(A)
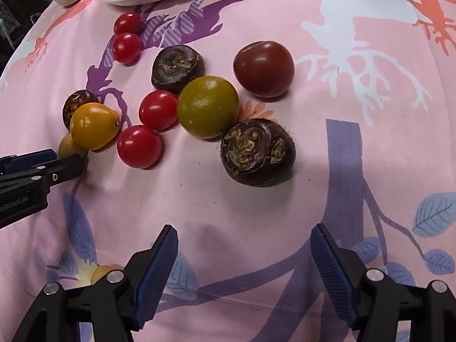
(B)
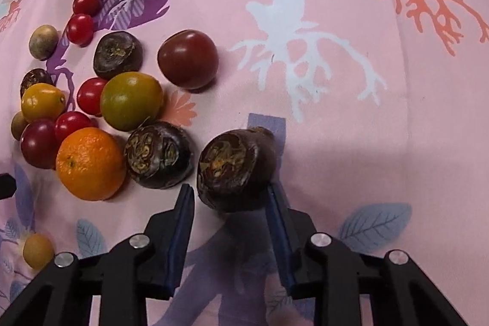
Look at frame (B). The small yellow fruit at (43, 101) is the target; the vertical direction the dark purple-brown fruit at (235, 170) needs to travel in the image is up.
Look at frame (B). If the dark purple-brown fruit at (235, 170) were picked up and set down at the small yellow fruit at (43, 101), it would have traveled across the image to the left.
